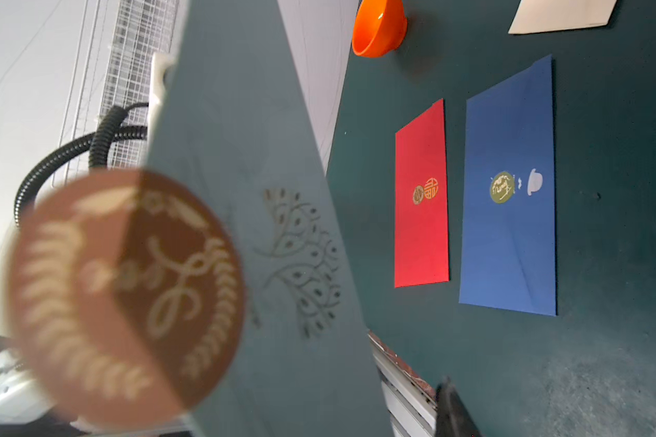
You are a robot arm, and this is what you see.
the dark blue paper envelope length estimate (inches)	8.5
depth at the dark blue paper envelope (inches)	13.1
